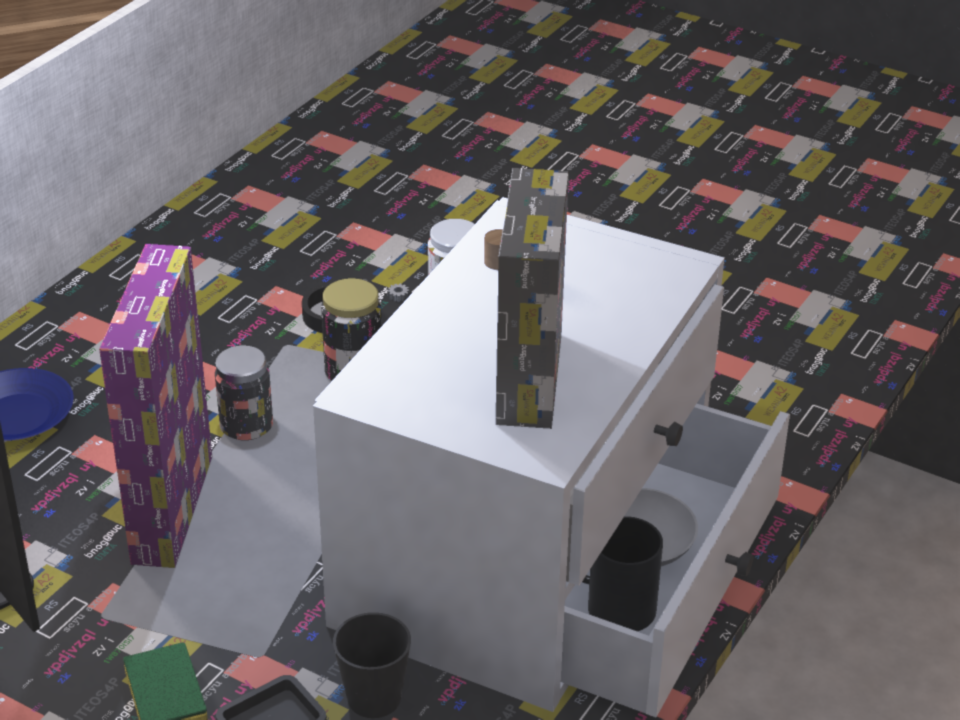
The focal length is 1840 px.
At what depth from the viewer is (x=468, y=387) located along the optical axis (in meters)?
1.946

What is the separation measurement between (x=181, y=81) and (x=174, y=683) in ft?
3.977

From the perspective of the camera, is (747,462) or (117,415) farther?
(747,462)

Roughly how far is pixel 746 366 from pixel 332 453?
77.7 cm

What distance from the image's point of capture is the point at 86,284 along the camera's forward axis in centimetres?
265.5

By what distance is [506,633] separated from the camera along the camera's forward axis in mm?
1979

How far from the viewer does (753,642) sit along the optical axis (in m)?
3.248

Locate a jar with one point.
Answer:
(348,321)

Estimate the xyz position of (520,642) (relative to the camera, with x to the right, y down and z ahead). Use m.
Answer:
(0.044, 0.304, 1.977)

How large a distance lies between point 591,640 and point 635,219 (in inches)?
39.01

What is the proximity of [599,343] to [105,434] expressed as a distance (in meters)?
0.733

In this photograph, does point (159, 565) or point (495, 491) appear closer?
point (495, 491)

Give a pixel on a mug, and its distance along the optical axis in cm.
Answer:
[630, 581], 203.3 cm

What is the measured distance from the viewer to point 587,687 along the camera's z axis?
201.3 cm

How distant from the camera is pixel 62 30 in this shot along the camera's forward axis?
3.790 m

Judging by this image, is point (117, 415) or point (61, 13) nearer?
point (117, 415)

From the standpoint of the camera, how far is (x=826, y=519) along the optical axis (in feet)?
11.504

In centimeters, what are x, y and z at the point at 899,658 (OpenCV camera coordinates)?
(73.6, 52.4, 322.1)

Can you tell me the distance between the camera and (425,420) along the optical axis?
74.86 inches
